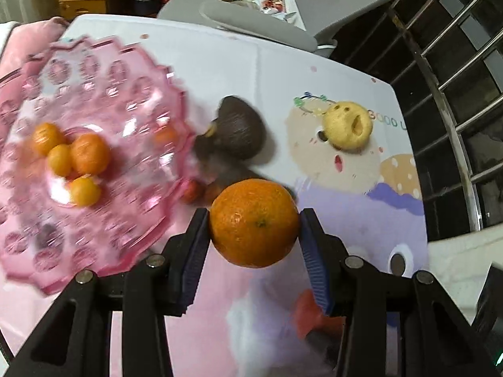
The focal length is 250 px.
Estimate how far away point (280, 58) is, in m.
0.392
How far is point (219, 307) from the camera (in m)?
0.218
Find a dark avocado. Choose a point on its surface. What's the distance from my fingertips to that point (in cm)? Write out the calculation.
Where the fingertips would meet: pixel (251, 218), depth ≈ 13.1 cm
Dark avocado: pixel (240, 130), depth ≈ 25.7 cm
Ahead = object depth - fingertip depth = 25.7 - 13.1 = 12.6 cm
Right of the fingertips ≈ -1.2 cm
Down from the fingertips ≈ -6.0 cm
Straight-line distance = √(ahead² + right² + down²) = √(12.6² + (-1.2)² + (-6.0)²) = 14.0 cm
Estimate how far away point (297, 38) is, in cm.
41.8
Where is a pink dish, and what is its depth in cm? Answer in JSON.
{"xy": [107, 88], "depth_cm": 24.9}
